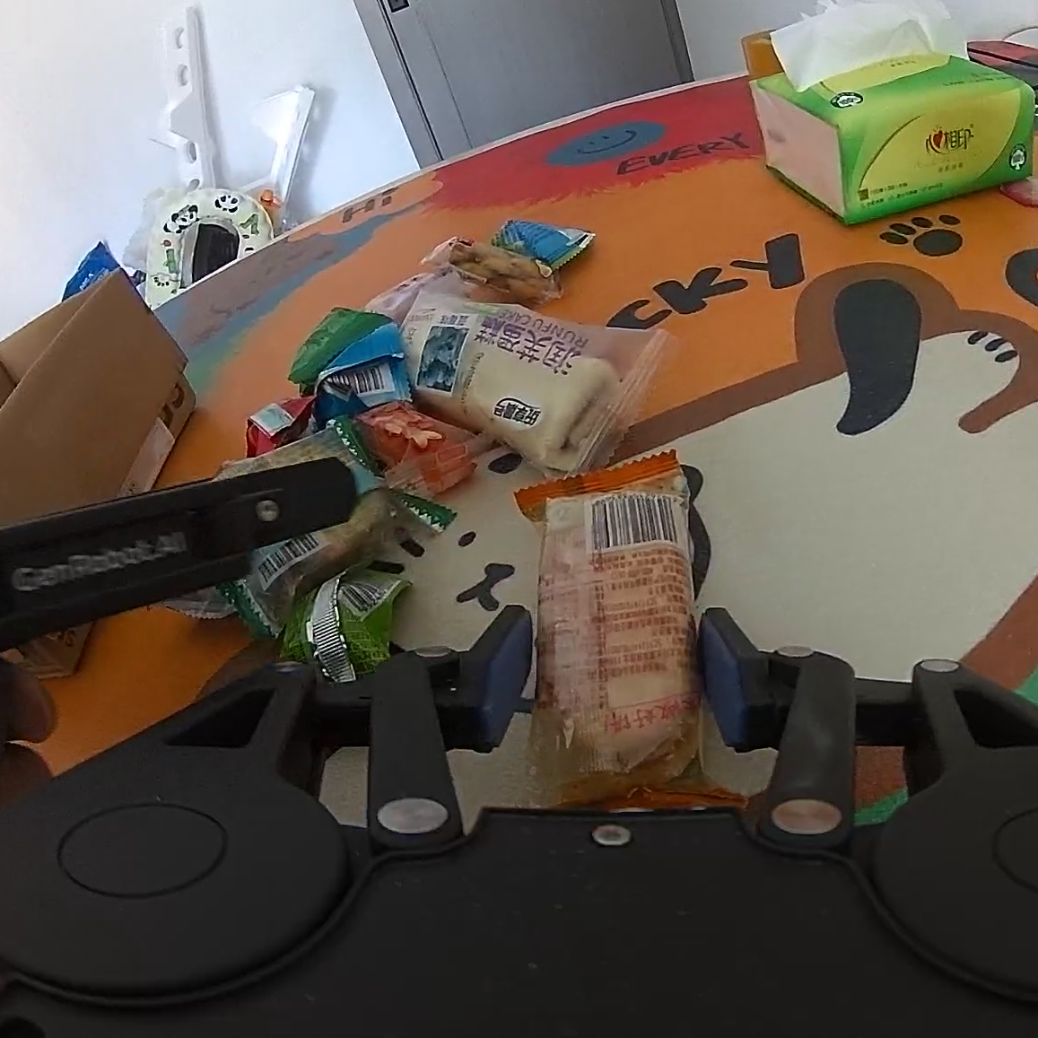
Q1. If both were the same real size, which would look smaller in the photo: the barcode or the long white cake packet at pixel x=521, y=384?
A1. the long white cake packet

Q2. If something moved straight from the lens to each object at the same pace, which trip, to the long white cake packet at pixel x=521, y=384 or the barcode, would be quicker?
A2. the barcode

